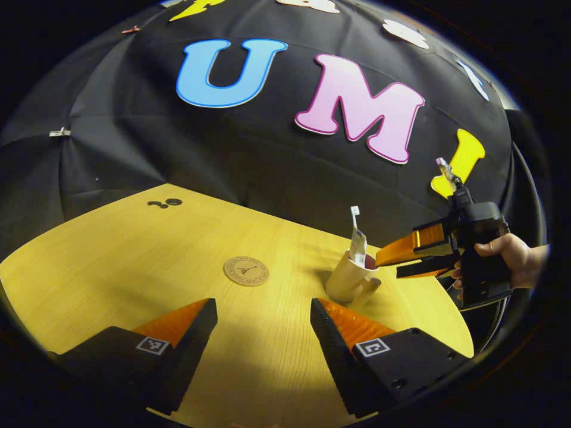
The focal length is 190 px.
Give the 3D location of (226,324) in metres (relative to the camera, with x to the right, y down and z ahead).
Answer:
(-0.081, 0.181, 0.222)

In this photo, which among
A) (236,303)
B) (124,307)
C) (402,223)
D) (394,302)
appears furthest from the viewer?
(402,223)

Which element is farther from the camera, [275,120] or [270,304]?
[275,120]

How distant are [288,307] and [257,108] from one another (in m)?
0.55

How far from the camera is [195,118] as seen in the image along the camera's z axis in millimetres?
469

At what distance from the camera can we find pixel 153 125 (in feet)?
1.51

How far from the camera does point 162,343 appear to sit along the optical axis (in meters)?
0.06

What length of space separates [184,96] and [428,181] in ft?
2.75

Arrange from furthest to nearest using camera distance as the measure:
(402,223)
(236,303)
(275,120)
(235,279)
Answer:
(402,223) → (275,120) → (235,279) → (236,303)

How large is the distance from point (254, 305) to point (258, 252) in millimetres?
161

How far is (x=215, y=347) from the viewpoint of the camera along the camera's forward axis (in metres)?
0.18

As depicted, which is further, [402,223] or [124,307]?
[402,223]

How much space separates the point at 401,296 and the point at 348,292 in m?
0.21

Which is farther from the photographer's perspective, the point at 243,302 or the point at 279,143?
the point at 279,143

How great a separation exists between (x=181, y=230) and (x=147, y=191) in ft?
0.92

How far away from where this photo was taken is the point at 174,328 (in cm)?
8.1

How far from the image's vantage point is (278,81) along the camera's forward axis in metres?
0.40

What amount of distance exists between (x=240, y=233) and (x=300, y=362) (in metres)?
0.36

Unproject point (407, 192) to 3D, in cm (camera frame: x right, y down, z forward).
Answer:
(41.0, -8.5, 53.8)

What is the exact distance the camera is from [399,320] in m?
0.30

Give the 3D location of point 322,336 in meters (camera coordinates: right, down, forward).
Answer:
(0.028, 0.094, 0.103)

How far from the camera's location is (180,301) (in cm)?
22.8

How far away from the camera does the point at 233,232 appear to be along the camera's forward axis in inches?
18.50
